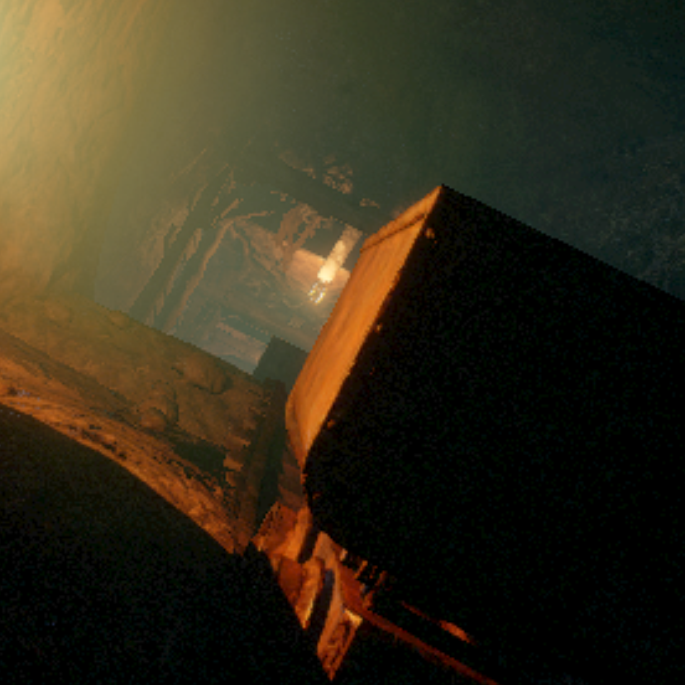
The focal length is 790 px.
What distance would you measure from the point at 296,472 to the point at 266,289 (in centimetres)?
1246

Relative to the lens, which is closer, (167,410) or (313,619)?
(313,619)

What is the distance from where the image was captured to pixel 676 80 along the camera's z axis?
313 inches

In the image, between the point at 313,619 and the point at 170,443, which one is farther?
the point at 170,443

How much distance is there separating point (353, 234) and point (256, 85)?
3027mm

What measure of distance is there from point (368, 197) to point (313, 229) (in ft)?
7.97

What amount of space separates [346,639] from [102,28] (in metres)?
4.65

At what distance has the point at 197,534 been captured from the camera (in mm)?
3395

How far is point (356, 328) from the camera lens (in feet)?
6.92

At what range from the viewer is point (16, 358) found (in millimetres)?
4816

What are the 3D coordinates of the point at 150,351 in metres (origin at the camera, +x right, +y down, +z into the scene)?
(-1.44, 0.06, 5.75)

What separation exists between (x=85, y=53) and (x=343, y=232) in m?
7.45

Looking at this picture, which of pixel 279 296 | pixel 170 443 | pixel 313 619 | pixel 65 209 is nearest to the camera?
pixel 313 619

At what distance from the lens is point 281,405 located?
589cm

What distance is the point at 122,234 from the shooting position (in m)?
9.62

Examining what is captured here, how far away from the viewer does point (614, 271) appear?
1759 mm

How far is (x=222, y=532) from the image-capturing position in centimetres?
362

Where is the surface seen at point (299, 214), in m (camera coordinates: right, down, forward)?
(-0.73, -2.01, 12.34)

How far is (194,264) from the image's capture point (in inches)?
528

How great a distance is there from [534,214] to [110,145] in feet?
20.8

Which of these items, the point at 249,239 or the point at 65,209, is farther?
the point at 249,239

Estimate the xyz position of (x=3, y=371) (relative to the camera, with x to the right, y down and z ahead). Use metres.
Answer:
(-1.96, 0.17, 4.38)

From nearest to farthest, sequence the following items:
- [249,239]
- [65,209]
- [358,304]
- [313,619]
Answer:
[313,619]
[358,304]
[65,209]
[249,239]
